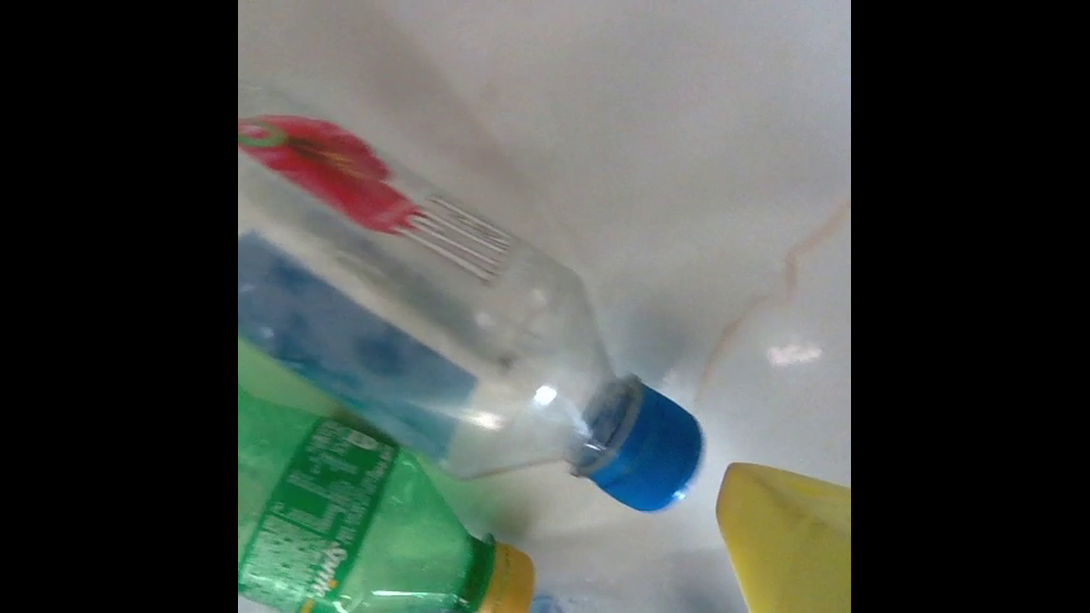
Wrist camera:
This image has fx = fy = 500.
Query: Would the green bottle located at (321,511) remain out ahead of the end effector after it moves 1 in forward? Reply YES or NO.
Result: YES.
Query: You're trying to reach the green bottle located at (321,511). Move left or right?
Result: The answer is left.
